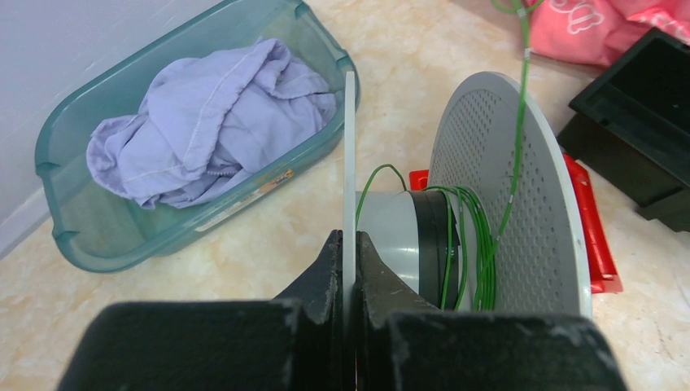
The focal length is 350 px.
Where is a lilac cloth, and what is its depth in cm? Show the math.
Location: (236, 103)
Endpoints: (106, 188), (300, 60)
Size in pixels = sqrt((300 - 106)**2 + (188 - 60)**2) = 232 px
True size ~ 27.4 cm
Distance = focal length * true size / size in pixels = 350 * 27.4 / 232 = 41.3 cm
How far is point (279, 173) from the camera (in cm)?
35.1
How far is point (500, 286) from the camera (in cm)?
14.0
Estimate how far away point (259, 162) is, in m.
0.403
